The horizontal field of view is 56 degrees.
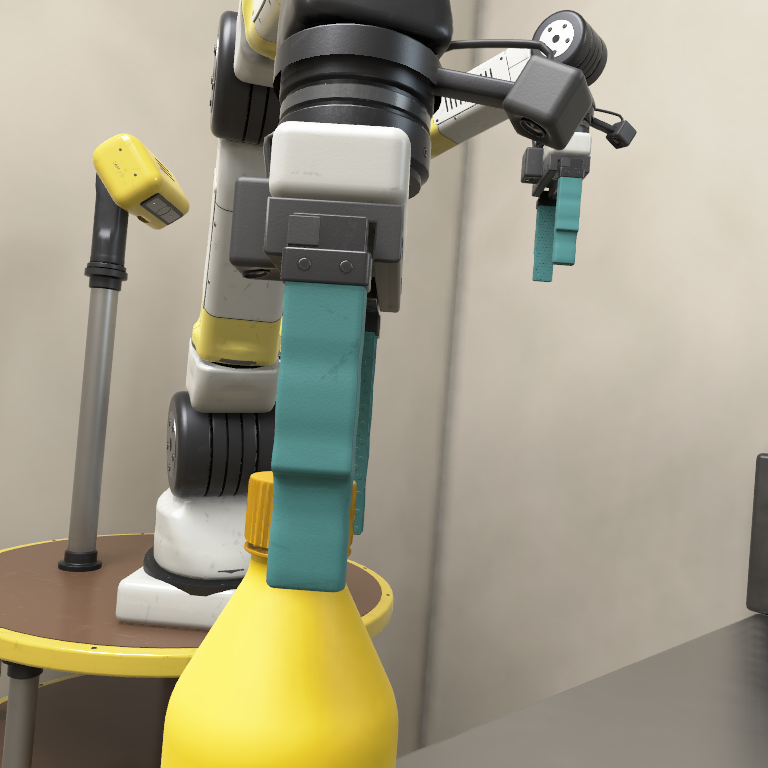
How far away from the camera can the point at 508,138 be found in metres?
1.800

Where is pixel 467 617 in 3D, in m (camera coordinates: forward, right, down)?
(1.786, 0.205, 0.574)

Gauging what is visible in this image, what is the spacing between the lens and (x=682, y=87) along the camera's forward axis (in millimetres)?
1485

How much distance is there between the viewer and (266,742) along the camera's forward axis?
24.2cm

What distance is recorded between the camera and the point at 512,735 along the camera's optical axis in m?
0.694

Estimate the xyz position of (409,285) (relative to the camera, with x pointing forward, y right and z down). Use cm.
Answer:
(176.8, 6.2, -24.0)

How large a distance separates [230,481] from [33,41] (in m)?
0.845

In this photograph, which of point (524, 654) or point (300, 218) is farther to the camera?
point (524, 654)

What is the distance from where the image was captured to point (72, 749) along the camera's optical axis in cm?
94.4

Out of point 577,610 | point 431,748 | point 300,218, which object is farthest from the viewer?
point 577,610

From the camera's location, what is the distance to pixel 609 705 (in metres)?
0.785

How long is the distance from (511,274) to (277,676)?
159.4cm

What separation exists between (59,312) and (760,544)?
1236 millimetres

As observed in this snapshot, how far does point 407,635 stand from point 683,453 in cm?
82.0

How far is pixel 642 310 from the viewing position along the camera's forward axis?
1.513 metres

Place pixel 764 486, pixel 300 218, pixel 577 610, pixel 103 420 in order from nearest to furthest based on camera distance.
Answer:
pixel 300 218
pixel 103 420
pixel 764 486
pixel 577 610

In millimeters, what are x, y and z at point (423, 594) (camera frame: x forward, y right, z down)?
(1850, 101, 536)

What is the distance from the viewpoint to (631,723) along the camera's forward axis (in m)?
0.743

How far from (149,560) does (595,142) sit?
1.315 metres

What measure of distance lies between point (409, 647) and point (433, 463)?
1.521ft

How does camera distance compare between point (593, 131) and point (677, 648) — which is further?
point (593, 131)

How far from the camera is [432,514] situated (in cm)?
186.0

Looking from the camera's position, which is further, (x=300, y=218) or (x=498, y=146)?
(x=498, y=146)
